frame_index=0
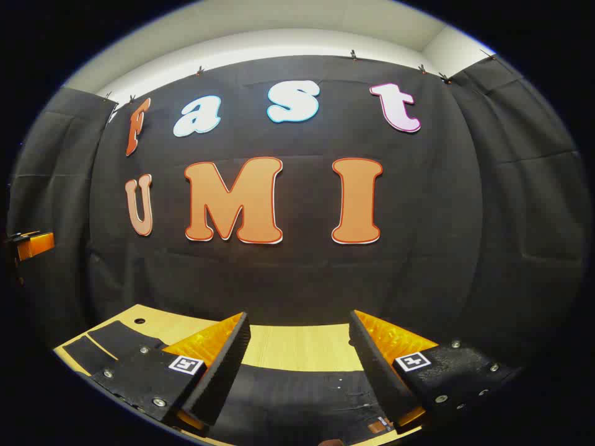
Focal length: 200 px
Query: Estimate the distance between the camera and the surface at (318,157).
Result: 64.1 cm from the camera.
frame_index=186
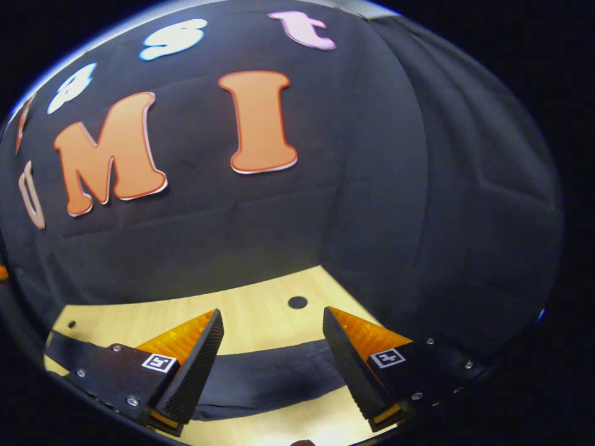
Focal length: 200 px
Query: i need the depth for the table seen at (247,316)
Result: Roughly 45.3 cm from the viewpoint.
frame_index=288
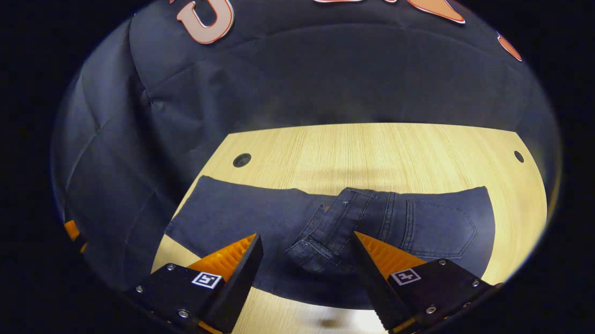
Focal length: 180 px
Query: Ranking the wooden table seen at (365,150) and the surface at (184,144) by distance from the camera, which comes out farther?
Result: Farther: the surface at (184,144)
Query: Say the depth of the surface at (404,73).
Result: I'd say 29.5 cm.
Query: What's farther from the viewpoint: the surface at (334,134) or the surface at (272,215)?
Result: The more distant is the surface at (334,134).
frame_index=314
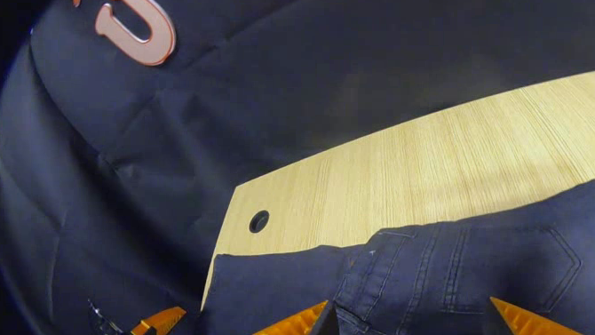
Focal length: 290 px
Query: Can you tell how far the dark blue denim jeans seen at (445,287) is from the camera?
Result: I'd say 20.5 cm.
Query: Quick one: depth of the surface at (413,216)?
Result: I'd estimate 34.9 cm.
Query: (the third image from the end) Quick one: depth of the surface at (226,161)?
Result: Estimated at 43.8 cm.
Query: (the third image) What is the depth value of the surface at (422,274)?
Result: 5.7 cm.
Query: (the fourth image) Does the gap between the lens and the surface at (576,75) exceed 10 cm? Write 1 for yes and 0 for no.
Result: 1
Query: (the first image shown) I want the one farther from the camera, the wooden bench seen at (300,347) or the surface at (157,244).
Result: Looks like the surface at (157,244).
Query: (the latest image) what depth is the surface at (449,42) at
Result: 36.3 cm from the camera.
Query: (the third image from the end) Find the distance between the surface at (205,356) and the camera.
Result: The depth is 8.0 cm.
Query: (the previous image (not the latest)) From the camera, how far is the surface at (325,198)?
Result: About 29.8 cm from the camera.
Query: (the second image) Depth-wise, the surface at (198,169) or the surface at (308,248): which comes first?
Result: Closer: the surface at (198,169)
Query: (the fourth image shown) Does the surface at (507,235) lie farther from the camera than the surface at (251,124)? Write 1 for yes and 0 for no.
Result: 0
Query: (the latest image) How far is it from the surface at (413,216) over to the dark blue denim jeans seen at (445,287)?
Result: Around 15.4 cm.
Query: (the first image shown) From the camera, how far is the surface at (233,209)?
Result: Its depth is about 64.1 cm.
